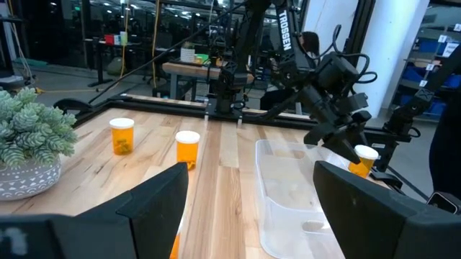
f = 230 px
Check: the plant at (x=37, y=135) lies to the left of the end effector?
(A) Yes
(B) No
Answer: (A) Yes
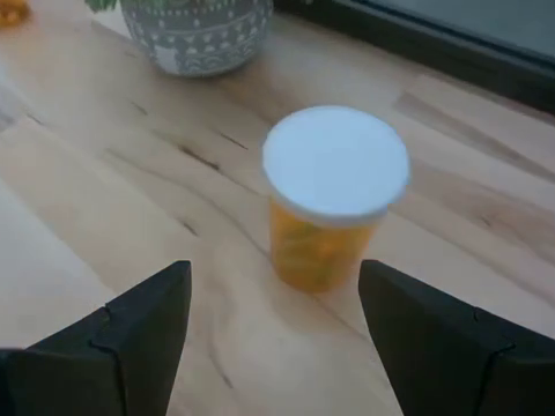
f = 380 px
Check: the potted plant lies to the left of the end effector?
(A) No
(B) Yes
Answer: (B) Yes
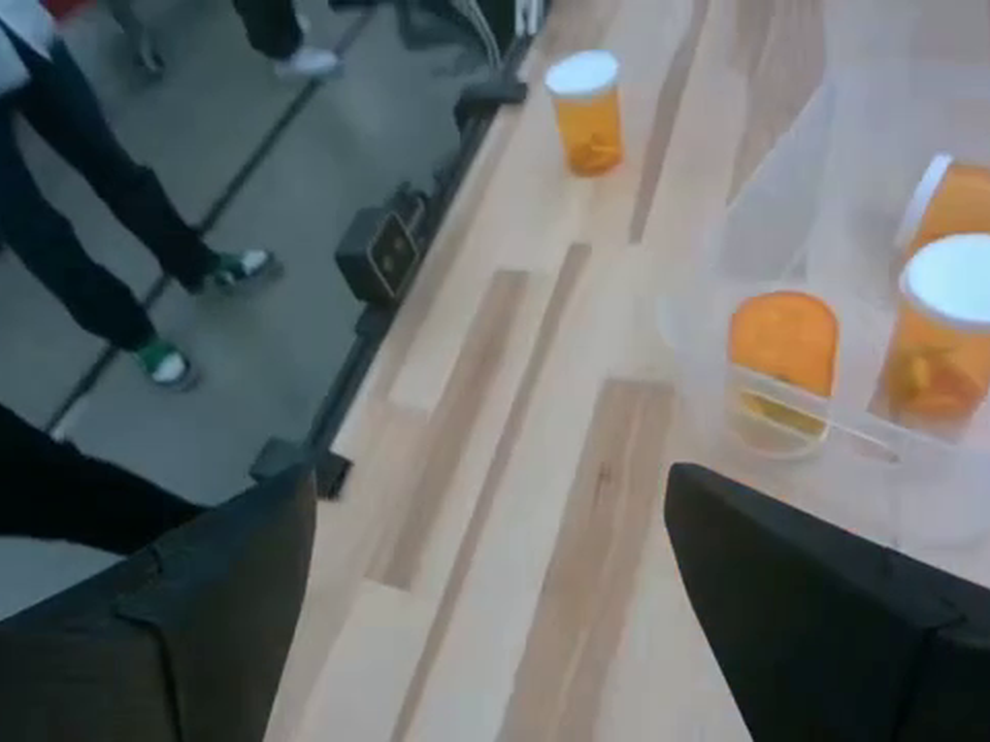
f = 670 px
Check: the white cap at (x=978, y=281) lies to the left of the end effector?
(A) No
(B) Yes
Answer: (A) No
